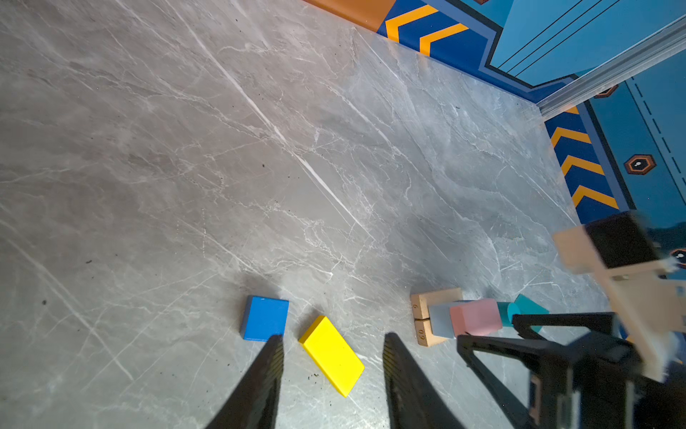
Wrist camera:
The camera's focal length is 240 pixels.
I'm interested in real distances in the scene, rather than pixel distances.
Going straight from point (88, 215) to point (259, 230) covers 4.9 in.
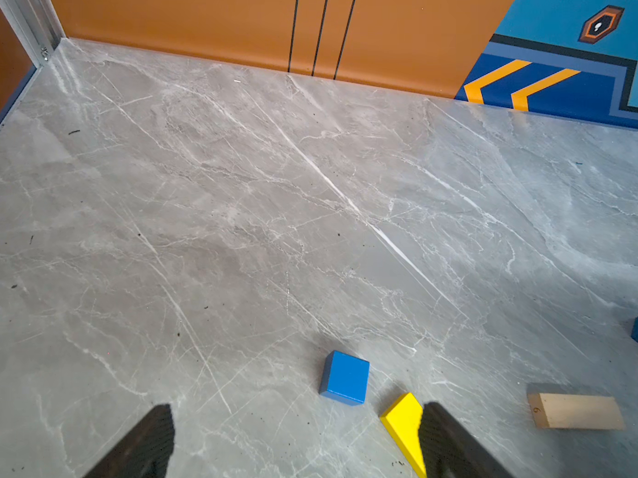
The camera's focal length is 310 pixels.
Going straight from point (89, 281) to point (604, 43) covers 27.8 in.
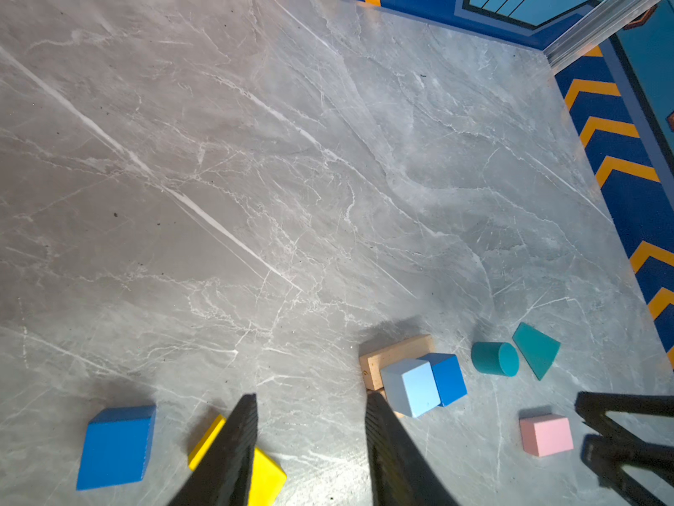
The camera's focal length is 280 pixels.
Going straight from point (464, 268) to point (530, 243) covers 5.6 in.
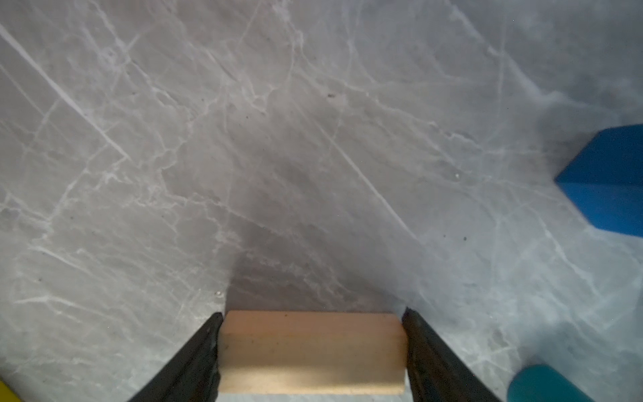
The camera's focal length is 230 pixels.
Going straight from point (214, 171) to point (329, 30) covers 2.8 in.
